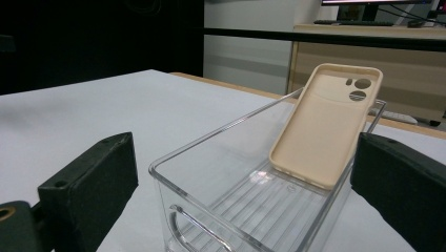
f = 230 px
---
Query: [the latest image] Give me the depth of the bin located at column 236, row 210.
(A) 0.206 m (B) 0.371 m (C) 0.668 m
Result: A
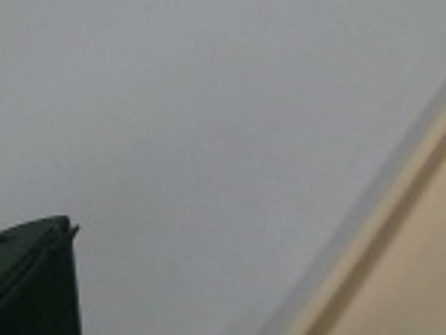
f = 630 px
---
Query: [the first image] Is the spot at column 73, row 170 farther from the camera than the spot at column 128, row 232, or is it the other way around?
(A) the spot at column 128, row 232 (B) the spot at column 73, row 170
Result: A
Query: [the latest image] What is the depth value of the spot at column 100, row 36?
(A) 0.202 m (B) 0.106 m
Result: A
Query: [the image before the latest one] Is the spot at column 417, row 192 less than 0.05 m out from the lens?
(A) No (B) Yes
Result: A
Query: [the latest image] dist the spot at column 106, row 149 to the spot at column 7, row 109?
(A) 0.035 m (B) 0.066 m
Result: A
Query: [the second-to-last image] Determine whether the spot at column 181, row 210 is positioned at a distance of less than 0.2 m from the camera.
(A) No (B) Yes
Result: B
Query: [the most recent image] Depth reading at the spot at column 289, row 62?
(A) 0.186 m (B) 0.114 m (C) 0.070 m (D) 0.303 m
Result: A
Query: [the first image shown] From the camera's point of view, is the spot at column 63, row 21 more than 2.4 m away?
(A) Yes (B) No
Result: B
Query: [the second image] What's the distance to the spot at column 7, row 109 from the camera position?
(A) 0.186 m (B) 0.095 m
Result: A
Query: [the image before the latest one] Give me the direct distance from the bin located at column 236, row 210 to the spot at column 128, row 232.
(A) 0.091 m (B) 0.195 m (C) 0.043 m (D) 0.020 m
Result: A
